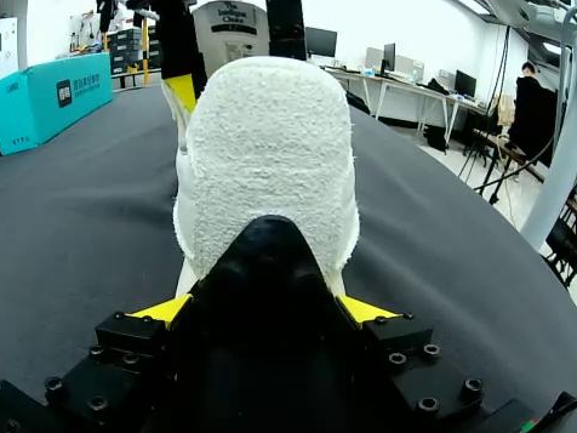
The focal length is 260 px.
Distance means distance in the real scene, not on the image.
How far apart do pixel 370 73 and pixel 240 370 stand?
325.2 centimetres

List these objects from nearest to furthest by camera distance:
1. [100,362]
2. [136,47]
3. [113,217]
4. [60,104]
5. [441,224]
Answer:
[100,362] < [113,217] < [441,224] < [60,104] < [136,47]

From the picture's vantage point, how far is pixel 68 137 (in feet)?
1.032

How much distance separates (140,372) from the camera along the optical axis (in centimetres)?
5.0

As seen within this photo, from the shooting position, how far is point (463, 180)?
233.6 cm

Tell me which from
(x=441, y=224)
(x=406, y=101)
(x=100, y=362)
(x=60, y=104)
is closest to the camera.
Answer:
(x=100, y=362)

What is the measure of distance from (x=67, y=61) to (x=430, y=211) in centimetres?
69.2

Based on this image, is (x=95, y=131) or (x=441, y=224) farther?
(x=95, y=131)

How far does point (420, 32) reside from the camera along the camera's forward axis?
2700 mm

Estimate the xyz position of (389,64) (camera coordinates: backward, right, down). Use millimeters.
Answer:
(-2591, 1300, -1836)

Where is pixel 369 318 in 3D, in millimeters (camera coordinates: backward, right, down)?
(-84, 29, 36)

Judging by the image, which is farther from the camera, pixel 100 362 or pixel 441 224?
pixel 441 224

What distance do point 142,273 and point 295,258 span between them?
0.348 feet

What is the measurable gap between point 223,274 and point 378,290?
105 mm

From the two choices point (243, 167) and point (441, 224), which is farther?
point (441, 224)

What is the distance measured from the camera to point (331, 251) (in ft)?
0.301

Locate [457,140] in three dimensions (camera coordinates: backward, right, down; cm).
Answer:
(-365.6, 301.8, -127.4)

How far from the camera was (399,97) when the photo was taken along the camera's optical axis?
320.9 cm

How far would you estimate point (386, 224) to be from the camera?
0.203 meters

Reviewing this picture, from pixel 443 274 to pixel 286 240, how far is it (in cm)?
14.3

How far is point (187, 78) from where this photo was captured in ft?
0.452

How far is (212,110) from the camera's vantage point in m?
0.073

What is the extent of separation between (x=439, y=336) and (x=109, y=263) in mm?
209
